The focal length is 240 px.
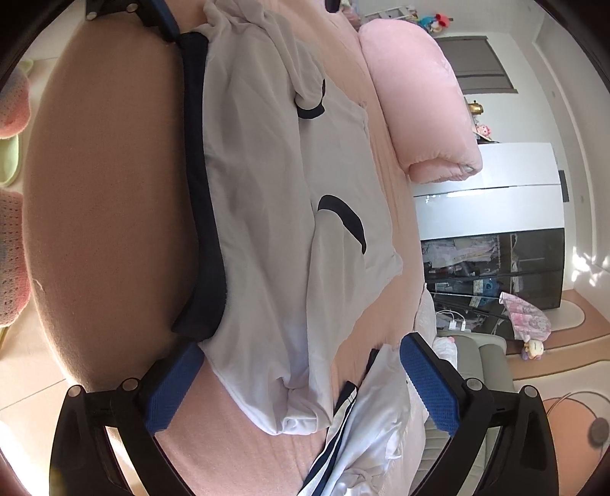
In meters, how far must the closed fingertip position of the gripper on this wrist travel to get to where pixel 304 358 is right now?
0.02

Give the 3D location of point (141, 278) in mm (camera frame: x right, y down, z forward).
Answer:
(-63, 5, 74)

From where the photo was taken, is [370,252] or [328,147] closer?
[328,147]

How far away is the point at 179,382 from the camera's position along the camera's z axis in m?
0.07

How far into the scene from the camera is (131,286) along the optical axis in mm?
70

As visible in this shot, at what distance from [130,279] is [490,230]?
2178 millimetres

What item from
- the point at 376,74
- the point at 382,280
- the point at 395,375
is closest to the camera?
the point at 395,375

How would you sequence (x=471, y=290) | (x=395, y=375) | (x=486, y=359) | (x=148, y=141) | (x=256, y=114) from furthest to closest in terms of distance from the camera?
1. (x=471, y=290)
2. (x=486, y=359)
3. (x=395, y=375)
4. (x=256, y=114)
5. (x=148, y=141)

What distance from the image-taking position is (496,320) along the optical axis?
1.70 metres

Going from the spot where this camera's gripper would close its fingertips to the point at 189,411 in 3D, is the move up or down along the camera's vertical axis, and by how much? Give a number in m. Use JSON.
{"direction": "down", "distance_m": 0.028}

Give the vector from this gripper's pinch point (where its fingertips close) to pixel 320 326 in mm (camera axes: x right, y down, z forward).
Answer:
(7, -1, 3)

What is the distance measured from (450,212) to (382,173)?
61.69 inches

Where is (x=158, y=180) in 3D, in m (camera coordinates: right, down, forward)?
(-0.062, -0.036, 0.081)

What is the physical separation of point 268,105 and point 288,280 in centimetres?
9.8

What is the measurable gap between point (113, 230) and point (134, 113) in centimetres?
5.4

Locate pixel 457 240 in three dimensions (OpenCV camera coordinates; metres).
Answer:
(1.341, -0.221, 1.747)

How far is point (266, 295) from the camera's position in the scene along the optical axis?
0.11 m

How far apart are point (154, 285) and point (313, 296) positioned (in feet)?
0.28

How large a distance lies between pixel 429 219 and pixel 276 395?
2016mm

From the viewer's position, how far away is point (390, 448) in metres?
0.20

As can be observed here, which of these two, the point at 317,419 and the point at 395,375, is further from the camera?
the point at 395,375

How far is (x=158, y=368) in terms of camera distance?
6.5 cm

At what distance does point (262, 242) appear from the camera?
11.0 centimetres

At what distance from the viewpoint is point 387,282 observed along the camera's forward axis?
1.238 ft

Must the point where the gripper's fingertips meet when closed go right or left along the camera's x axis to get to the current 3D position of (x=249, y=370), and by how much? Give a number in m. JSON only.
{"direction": "left", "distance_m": 0.027}

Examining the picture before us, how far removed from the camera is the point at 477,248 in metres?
1.67

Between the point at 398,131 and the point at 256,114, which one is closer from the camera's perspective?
the point at 256,114
